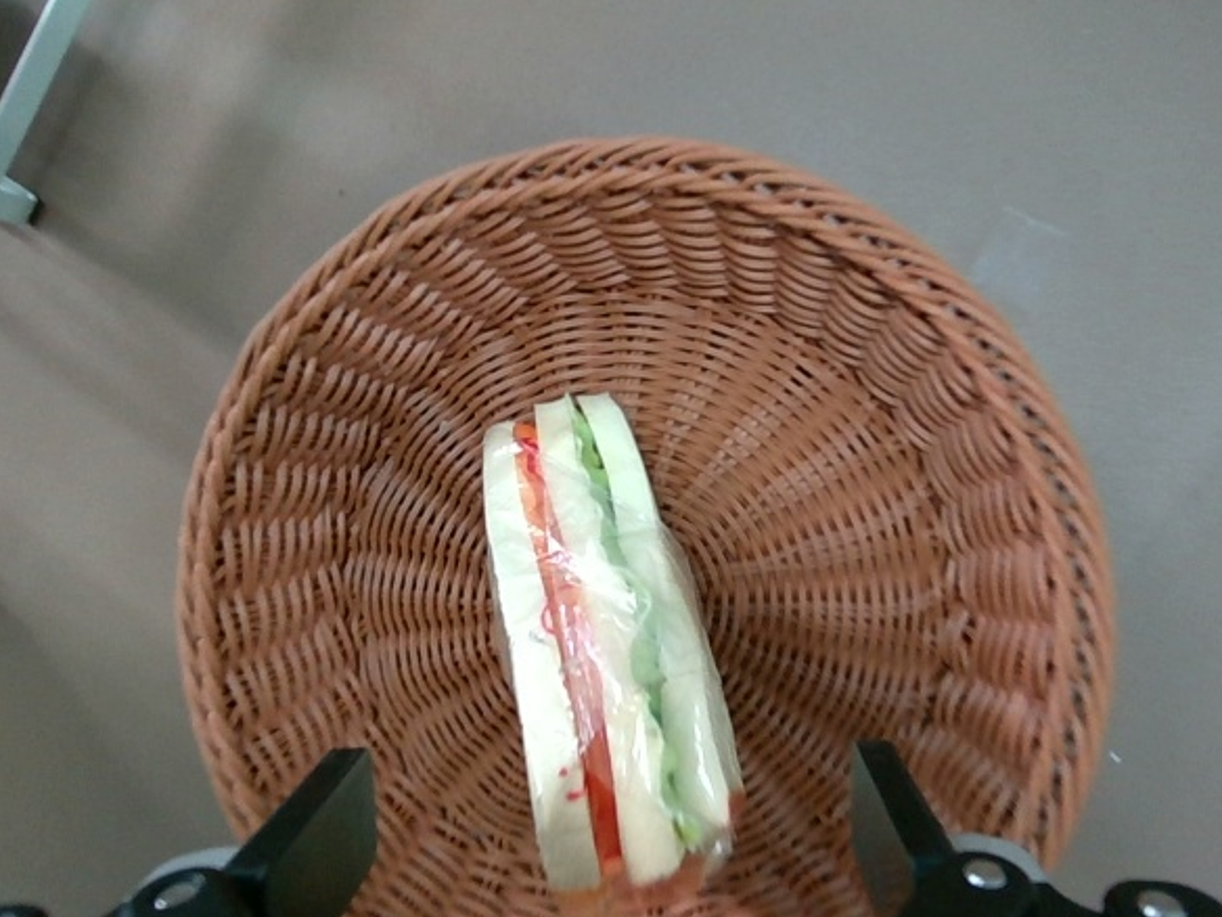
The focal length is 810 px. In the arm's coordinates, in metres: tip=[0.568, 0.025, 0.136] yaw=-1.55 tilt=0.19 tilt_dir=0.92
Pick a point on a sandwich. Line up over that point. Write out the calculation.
Sandwich: pixel (597, 637)
Going straight down, the gripper lands at: (643, 657)
Error right in the picture ≈ -0.012 m
Error up in the picture ≈ 0.004 m
Picture right, in the arm's axes = (cos(yaw), sin(yaw)) = (cos(-1.55), sin(-1.55)) = (0.021, -1.000)
Picture up, in the arm's axes = (-sin(yaw), cos(yaw)) = (1.000, 0.021)
Move = error right × picture right + error up × picture up = -0.012 × (0.021, -1.000) + 0.004 × (1.000, 0.021) = (0.004, 0.012) m
Goal = tip + move = (0.568, 0.025) + (0.004, 0.012) = (0.572, 0.037) m
Distance to move = √(0.004² + 0.012²) = 0.013 m
Lined up already (within 0.02 m)? 0.013 < 0.02, so yes
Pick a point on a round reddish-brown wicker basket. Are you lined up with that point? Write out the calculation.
Round reddish-brown wicker basket: pixel (894, 407)
Going straight down, the gripper lands at: (643, 657)
Error right in the picture ≈ 0.072 m
Error up in the picture ≈ 0.064 m
Picture right, in the arm's axes = (cos(yaw), sin(yaw)) = (cos(-1.55), sin(-1.55)) = (0.021, -1.000)
Picture up, in the arm's axes = (-sin(yaw), cos(yaw)) = (1.000, 0.021)
Move = error right × picture right + error up × picture up = 0.072 × (0.021, -1.000) + 0.064 × (1.000, 0.021) = (0.066, -0.071) m
Goal = tip + move = (0.568, 0.025) + (0.066, -0.071) = (0.634, -0.046) m
Distance to move = √(0.066² + (-0.071)²) = 0.097 m
Lined up (within 0.02 m)? 0.097 ≥ 0.02, so no
